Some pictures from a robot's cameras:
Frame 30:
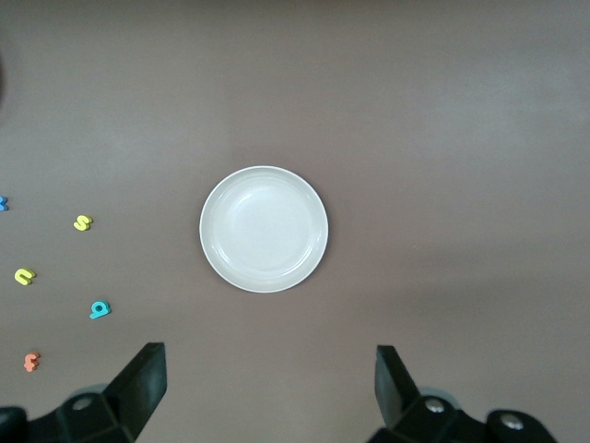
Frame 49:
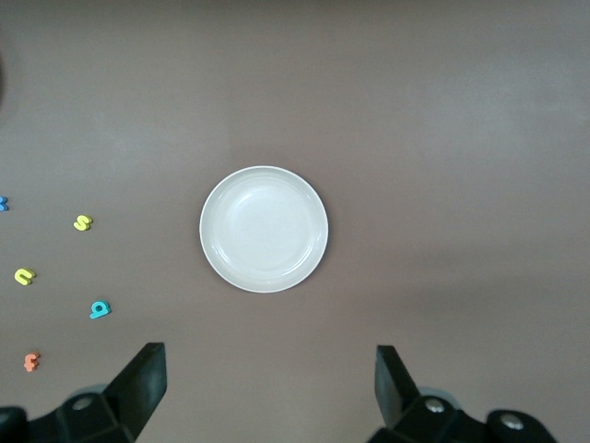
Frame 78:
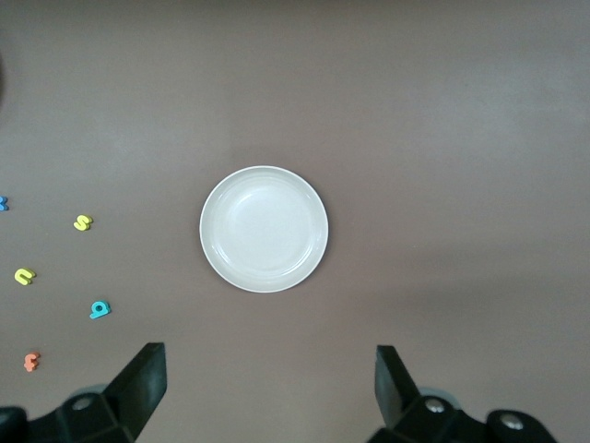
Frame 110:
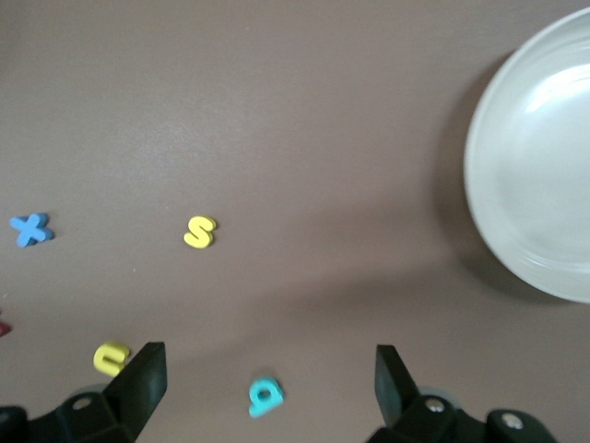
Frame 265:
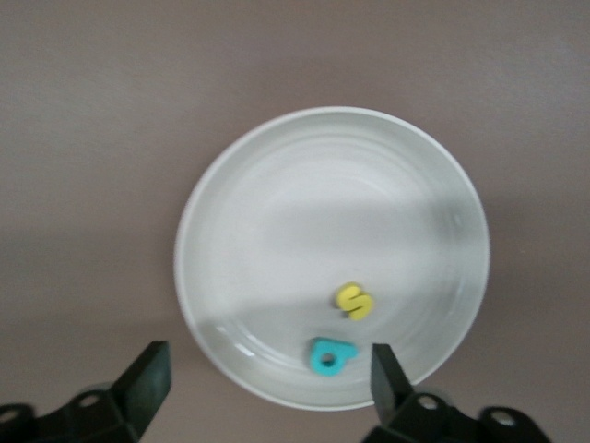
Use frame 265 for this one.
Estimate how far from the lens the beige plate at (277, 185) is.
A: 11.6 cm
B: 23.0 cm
B: 23.0 cm
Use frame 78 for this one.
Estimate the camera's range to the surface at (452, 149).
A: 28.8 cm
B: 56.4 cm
B: 56.4 cm
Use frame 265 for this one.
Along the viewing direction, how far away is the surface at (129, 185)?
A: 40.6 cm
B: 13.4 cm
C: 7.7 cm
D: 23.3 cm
D: 23.3 cm
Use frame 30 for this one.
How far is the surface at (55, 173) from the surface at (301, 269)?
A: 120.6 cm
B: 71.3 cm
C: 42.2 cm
C: 42.2 cm
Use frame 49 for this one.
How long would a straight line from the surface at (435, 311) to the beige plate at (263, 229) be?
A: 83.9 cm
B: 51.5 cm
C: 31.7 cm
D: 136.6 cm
C: 31.7 cm
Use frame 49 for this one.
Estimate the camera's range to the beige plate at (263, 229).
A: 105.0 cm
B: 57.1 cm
B: 57.1 cm
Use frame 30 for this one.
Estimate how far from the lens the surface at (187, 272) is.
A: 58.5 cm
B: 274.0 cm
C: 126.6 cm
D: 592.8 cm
A: 58.5 cm
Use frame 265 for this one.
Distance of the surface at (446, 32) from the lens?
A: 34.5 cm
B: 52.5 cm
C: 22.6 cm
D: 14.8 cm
C: 22.6 cm
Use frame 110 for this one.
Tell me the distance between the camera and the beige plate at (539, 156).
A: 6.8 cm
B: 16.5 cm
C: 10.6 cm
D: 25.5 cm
D: 25.5 cm
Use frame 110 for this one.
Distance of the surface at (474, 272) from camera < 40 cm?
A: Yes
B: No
A: Yes
